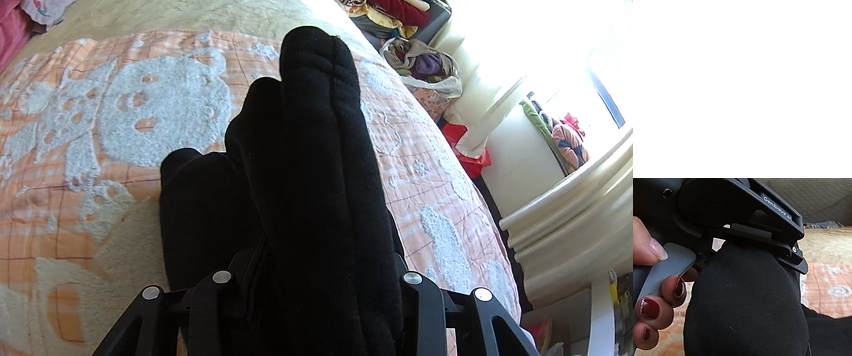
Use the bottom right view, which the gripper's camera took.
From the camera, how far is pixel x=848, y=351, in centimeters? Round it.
The depth is 20 centimeters.
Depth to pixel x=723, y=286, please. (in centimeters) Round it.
Roughly 9 centimeters.
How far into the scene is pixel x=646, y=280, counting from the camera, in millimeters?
Its depth is about 107 millimeters.
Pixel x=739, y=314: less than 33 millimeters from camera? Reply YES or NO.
NO
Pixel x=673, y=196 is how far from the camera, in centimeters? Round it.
The camera is 11 centimeters from pixel x=673, y=196.
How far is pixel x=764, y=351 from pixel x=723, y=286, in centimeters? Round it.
Close to 4 centimeters.
